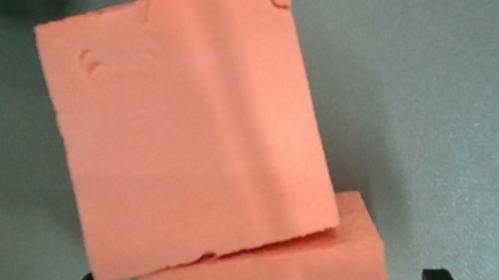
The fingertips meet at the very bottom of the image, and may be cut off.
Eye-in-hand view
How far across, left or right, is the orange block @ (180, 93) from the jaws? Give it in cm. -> Maybe 1.7 centimeters left.
